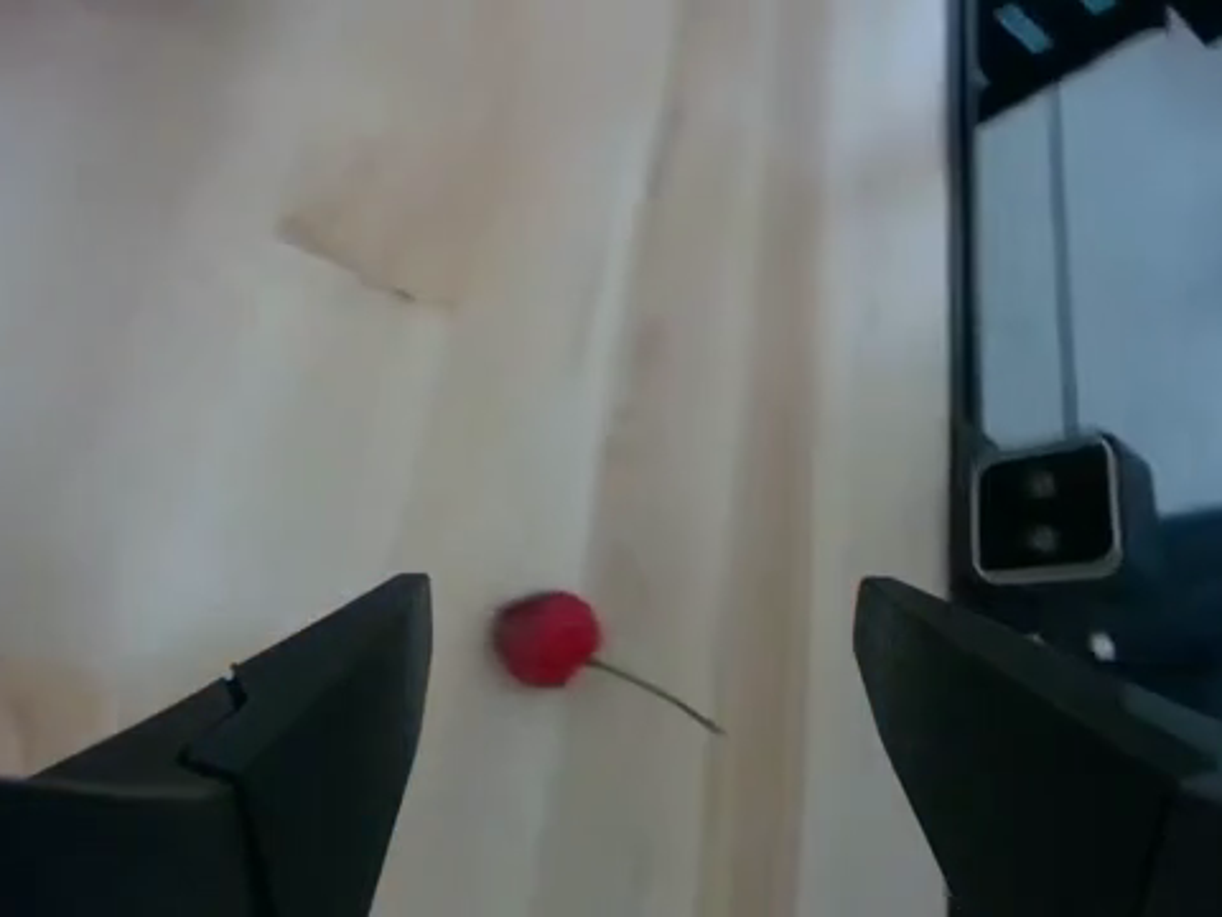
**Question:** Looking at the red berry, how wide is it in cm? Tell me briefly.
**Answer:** Just about 2 centimeters.

